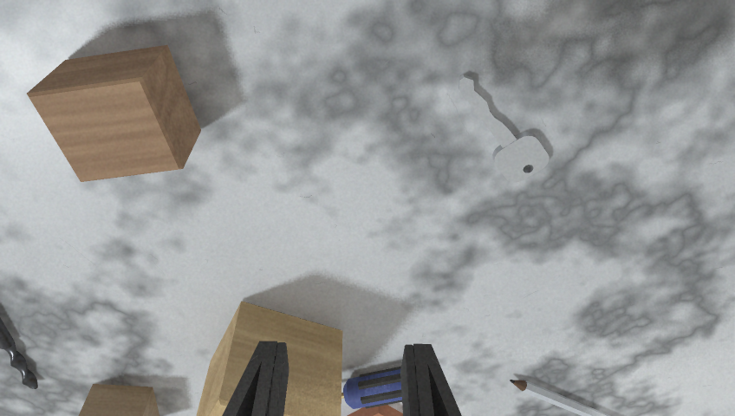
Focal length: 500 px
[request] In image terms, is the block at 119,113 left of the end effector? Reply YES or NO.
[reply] YES.
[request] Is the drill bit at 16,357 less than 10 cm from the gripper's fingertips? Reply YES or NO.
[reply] NO.
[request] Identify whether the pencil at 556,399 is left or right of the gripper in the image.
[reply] right
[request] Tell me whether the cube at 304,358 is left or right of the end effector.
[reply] left
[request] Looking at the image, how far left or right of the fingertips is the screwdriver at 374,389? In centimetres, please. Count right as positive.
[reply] +1
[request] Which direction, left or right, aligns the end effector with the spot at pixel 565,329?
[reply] right
